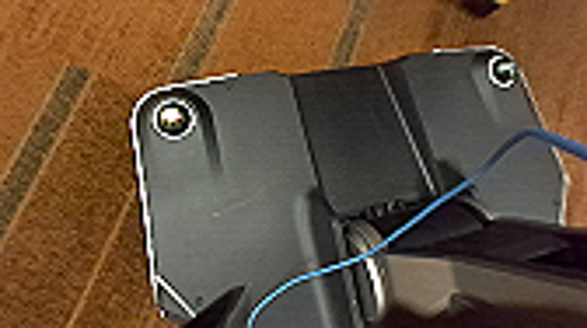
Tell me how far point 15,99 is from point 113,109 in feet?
0.52

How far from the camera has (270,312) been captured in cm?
40.6

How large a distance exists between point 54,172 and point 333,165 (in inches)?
22.60

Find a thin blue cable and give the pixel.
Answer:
(448, 197)

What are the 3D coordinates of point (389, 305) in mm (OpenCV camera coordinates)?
(100, 147, 328)

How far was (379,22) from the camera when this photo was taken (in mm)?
868

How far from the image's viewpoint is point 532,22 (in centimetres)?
90.7

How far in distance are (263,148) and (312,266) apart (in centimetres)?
17.0

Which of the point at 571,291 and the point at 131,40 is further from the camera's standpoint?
the point at 131,40

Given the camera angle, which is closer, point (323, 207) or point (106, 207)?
point (323, 207)

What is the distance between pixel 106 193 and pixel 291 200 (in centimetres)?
45.3

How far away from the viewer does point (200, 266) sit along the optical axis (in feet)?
1.30

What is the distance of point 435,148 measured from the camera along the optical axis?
1.608ft

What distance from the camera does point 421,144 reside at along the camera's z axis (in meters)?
0.50

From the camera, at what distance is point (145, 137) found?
16.23 inches

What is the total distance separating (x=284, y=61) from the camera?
22.52 inches

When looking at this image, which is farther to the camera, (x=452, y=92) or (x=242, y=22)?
(x=242, y=22)

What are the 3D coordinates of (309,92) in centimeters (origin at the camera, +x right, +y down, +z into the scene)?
(2.5, -11.4, 50.4)
